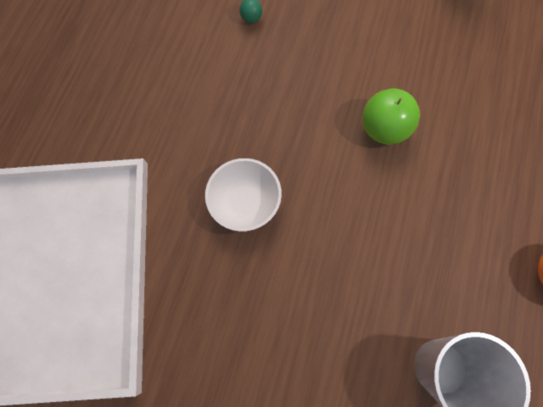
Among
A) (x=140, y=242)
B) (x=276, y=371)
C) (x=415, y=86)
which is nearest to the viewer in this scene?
(x=276, y=371)

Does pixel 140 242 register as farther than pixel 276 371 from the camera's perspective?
Yes

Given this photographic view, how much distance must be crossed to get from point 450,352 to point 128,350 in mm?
331

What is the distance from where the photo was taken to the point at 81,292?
1.339ft

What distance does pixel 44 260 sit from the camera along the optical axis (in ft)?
1.375

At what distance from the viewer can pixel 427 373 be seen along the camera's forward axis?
32.8 cm

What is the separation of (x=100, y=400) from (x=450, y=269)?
15.45 inches

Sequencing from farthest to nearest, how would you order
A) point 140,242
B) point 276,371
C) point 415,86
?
point 415,86
point 140,242
point 276,371

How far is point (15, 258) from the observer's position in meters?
0.421

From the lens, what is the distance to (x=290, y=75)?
0.481m

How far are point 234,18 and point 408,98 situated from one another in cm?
26.3

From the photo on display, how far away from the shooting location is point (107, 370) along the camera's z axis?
385 mm

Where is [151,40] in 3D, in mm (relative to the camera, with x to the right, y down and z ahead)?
(-161, -219, 501)

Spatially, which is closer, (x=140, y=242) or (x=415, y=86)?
(x=140, y=242)

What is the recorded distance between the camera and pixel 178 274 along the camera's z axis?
0.414 m

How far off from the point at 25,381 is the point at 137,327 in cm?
12.8

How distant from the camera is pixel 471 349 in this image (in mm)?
356

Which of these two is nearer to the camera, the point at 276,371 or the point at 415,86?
the point at 276,371

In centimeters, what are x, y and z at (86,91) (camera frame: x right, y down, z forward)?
(-23.9, -14.5, 48.2)

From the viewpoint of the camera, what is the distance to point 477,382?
1.166 ft

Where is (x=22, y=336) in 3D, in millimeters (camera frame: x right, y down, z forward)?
(-264, 141, 397)

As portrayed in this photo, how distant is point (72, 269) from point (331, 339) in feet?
0.961

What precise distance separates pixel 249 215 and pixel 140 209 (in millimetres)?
122
